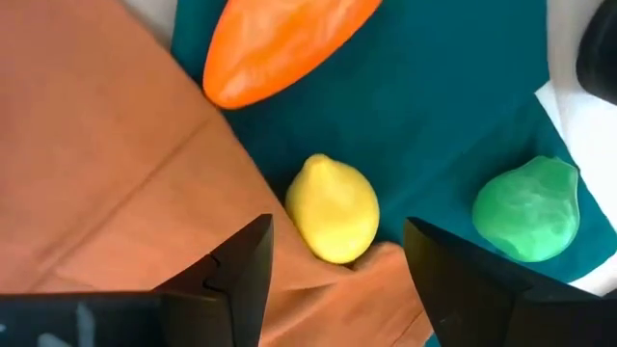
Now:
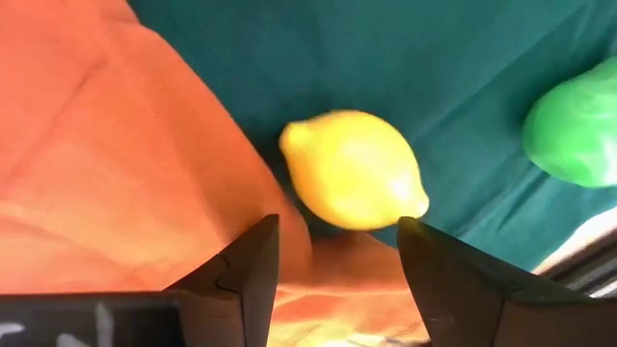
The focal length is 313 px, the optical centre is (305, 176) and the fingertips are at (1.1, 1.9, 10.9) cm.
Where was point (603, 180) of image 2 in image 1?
[533, 257]
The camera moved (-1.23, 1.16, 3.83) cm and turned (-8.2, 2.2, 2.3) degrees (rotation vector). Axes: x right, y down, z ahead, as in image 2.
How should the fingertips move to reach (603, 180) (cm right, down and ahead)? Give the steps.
In image 1: (533, 257)
Lens distortion: small
Corrected for the turn = (533, 257) rotated by (8.2, -2.2, -2.3) degrees = (512, 201)
Shift in x = 512 - 603 = -91 px
Pixels from centre = 512 - 305 = 207 px
Depth = (focal length * move right - pixels from centre * move ahead) / shift = (313 * (-1.23) - 207 * 3.83) / (-91) = (-384.99 - 792.81) / (-91) = -1177.8 / (-91) = 12.9 cm
Right of the camera: about 12.5 cm
Down from the camera: about 0.2 cm
From the fingertips = (right, down, depth) - fingertips = (12.5, 0.2, 12.9) - (1.1, 1.9, 10.9) = (11.4, -1.7, 2.0) cm
Between the fingers? no
